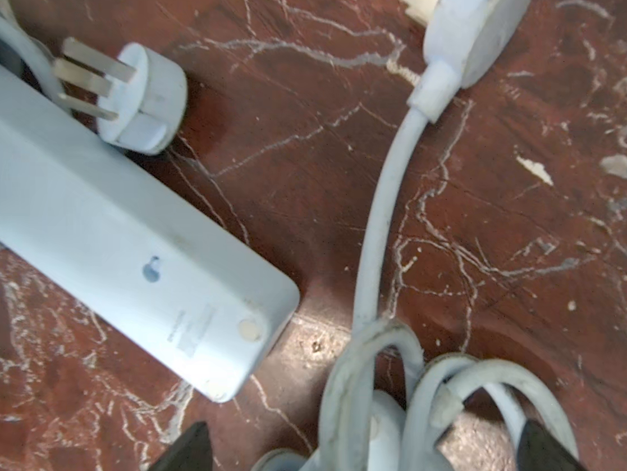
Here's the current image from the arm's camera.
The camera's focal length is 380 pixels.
How far apart are the jaw tips and the plug located at x=479, y=10 (centimeters)? Roughly is fine. Reply in plain English. Answer: Distance from the fingertips to the plug located at x=479, y=10: 11 cm.
